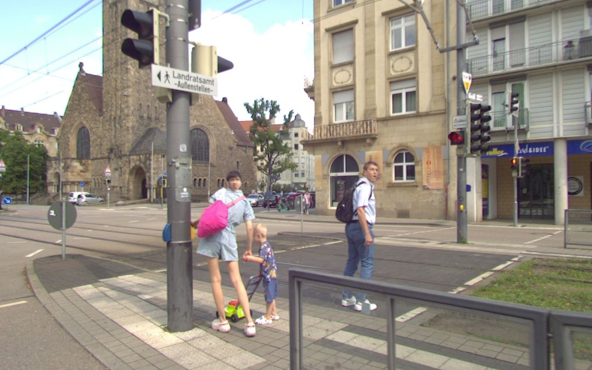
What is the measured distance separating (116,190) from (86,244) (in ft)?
178

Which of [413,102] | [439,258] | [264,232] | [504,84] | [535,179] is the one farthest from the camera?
[535,179]

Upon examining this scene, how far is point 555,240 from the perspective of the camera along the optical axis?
13440 millimetres

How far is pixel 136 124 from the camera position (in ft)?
205

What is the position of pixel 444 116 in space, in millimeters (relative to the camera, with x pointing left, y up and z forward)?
(-7740, 3504, 23429)

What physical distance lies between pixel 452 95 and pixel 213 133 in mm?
57756

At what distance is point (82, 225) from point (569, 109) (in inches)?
882

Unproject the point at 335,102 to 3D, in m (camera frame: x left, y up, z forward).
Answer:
(-2.45, 5.05, 27.84)

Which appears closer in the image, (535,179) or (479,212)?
(479,212)

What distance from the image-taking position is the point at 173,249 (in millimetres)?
11090

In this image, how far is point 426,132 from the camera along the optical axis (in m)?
24.0

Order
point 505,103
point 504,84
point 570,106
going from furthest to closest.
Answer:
point 504,84
point 570,106
point 505,103

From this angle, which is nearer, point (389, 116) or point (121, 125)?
point (389, 116)

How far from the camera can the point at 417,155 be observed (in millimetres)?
24260

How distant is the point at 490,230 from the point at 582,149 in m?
6.60

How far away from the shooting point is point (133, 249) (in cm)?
1090

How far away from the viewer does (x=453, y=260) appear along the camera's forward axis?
8930 mm

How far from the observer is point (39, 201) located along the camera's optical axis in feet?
219

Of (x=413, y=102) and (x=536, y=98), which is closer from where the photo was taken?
(x=536, y=98)

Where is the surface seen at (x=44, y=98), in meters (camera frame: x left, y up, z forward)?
(13.55, 4.50, 23.21)

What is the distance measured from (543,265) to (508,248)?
229cm

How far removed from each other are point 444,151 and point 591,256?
14935mm

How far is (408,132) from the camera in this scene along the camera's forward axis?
24.6 metres
